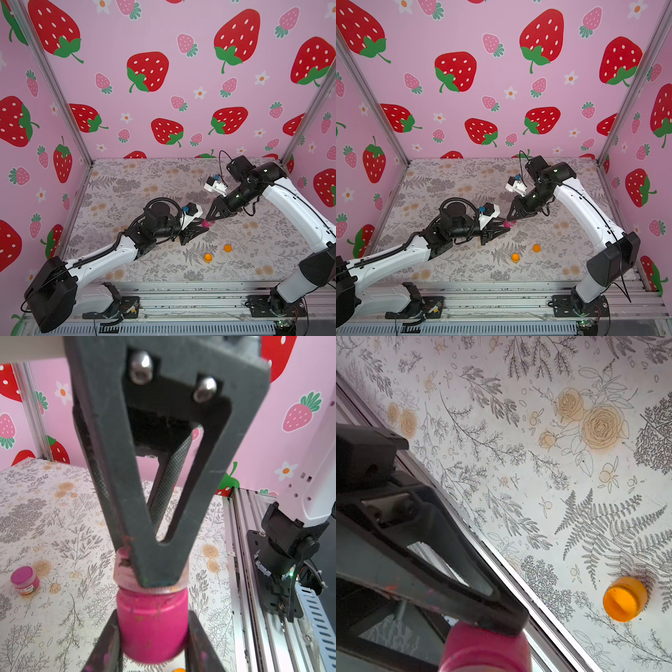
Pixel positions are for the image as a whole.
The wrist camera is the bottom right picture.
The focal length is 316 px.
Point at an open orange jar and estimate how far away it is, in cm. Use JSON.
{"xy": [624, 598], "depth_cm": 28.5}
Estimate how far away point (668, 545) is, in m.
0.283
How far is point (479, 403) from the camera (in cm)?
39.2
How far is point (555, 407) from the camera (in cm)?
33.1
